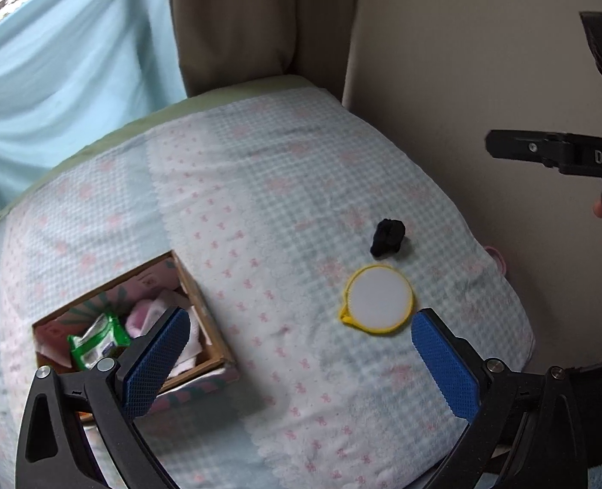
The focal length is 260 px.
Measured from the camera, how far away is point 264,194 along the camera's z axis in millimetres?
496

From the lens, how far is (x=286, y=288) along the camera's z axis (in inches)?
16.23

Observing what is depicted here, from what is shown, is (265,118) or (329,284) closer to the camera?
(329,284)

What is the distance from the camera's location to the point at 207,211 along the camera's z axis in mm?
474

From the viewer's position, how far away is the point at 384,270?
15.94 inches

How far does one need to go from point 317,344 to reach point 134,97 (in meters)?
1.011

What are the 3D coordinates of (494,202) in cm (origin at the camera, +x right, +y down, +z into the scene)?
(48.6, -10.0, 52.8)

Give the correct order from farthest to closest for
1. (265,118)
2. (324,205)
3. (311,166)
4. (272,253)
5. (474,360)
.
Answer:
(265,118) > (311,166) > (324,205) > (272,253) > (474,360)

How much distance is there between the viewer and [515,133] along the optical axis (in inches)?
4.22

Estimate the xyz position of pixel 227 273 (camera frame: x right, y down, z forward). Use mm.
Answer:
(-120, 47, 421)

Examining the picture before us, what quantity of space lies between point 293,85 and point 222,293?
0.657 meters

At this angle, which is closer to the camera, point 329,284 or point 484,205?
point 329,284

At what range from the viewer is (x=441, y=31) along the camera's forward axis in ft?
1.344

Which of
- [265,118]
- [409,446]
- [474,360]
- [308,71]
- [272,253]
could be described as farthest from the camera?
[308,71]

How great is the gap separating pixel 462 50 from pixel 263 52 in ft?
1.863

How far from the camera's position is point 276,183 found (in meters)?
0.510

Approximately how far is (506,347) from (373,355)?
10.55 inches

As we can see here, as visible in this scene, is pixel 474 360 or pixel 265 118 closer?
pixel 474 360

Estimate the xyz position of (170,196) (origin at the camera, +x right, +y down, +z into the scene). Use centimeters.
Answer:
(-26.6, -9.6, 48.7)

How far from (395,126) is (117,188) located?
79.9 cm

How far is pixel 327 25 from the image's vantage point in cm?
61.9

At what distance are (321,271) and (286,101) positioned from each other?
496 millimetres

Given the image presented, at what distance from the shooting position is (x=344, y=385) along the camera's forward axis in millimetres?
335
